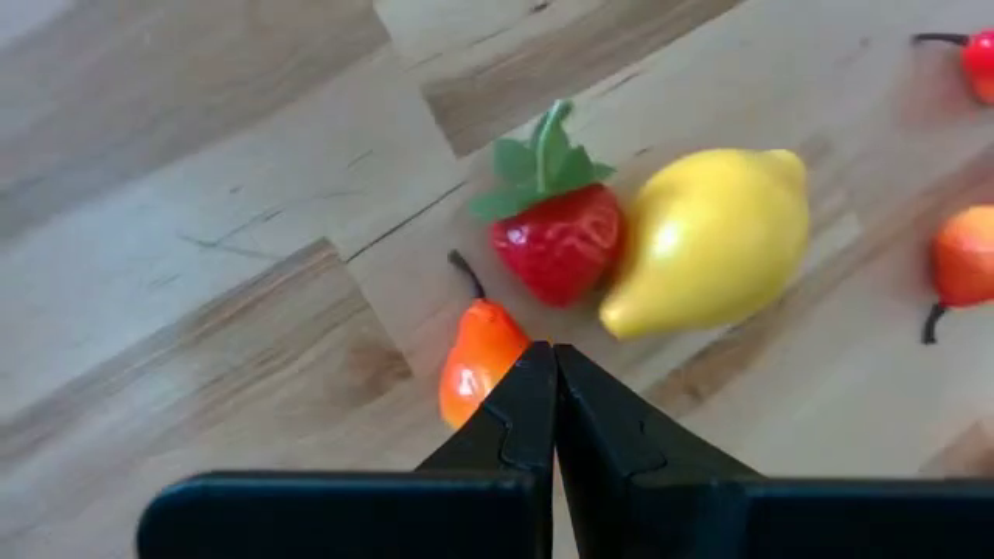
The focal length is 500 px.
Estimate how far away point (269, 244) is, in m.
0.124
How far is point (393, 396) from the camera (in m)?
0.136
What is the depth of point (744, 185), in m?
0.119
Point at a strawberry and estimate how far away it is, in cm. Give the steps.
Pixel: (553, 210)
Endpoints: (510, 140), (597, 278)
Size in pixels = √((597 − 510)² + (278 − 140)²) = 163 px
Actual size ≈ 4.0 cm
Depth = focal length × actual size / size in pixels = 500 × 4.0 / 163 = 12.3 cm
